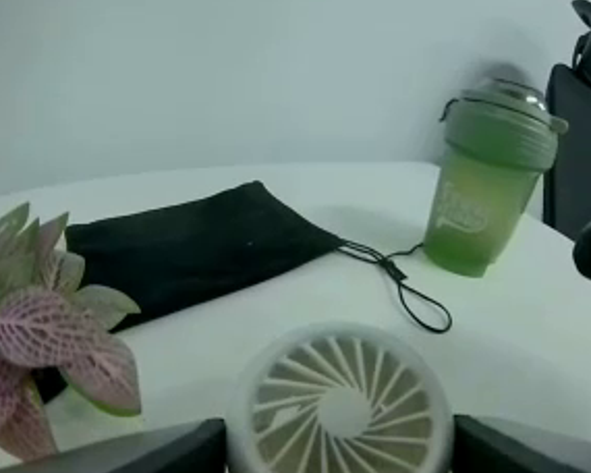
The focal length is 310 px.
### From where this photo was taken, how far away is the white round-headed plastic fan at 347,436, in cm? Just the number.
7

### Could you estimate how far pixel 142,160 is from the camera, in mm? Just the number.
472

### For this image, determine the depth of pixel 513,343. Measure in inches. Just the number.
7

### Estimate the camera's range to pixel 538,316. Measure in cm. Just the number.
19

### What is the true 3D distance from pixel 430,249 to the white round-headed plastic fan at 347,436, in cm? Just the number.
22

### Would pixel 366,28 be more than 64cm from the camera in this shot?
Nope.

